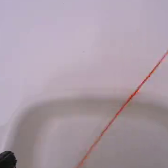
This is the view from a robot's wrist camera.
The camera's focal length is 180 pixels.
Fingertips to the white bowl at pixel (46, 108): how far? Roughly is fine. Around 12 cm, I'd say.
